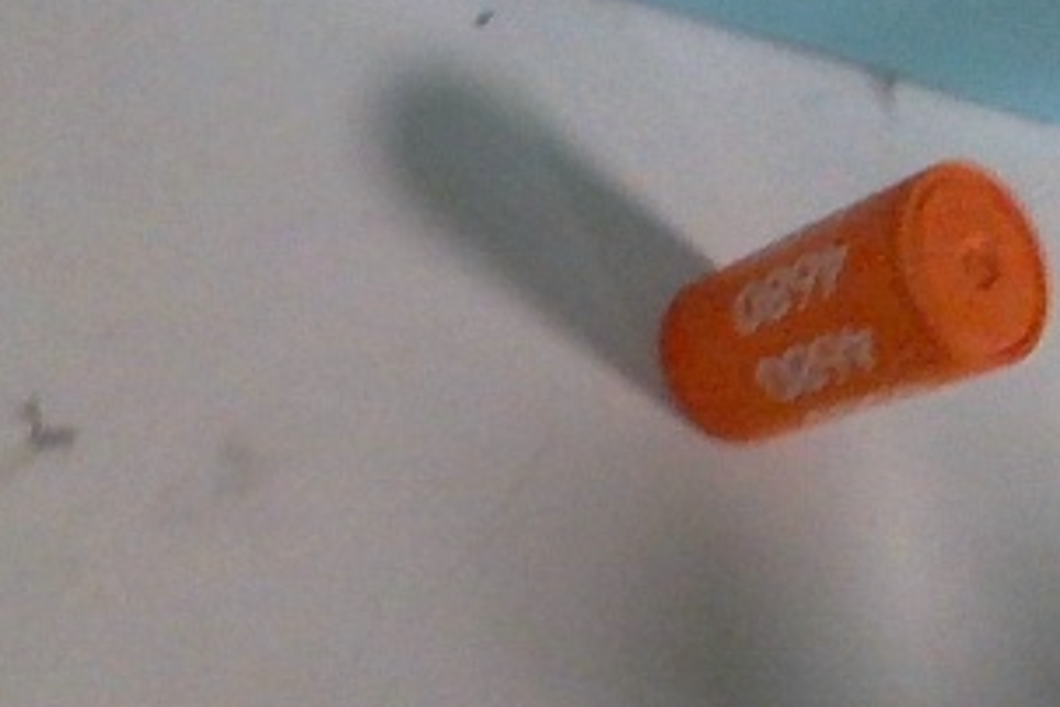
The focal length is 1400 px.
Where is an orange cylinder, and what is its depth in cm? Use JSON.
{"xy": [914, 288], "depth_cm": 28.1}
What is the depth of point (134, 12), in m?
0.310
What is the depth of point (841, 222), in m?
0.302
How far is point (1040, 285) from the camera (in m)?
0.297
